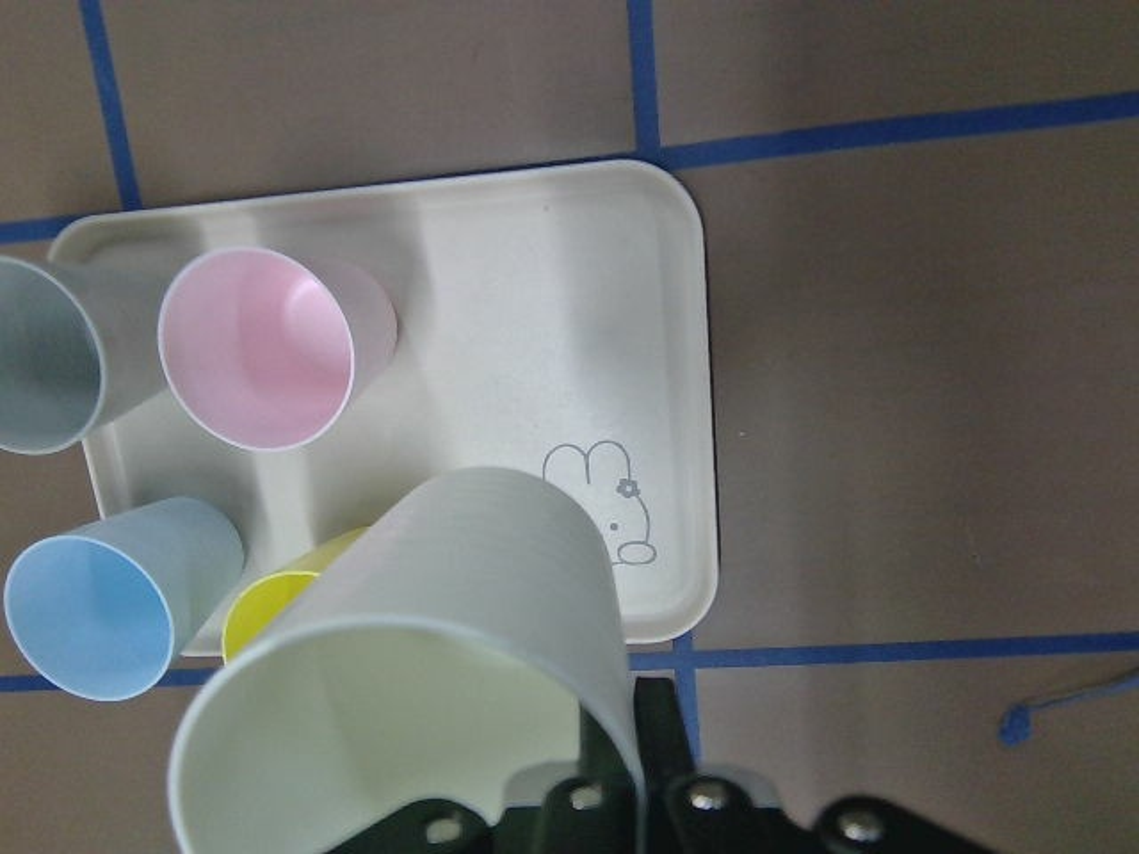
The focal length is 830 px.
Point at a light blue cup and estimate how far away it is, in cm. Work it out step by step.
Pixel: (109, 596)
Opposite edges: (103, 519), (157, 680)
Size in the image = sqrt((157 - 103)^2 + (680 - 519)^2) = 170 px
Actual size ≈ 7.3 cm
Distance = focal length * actual size / size in the image = 830 * 7.3 / 170 = 35.6 cm
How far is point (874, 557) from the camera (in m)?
0.39
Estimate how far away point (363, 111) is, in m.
0.36
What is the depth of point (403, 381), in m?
0.39
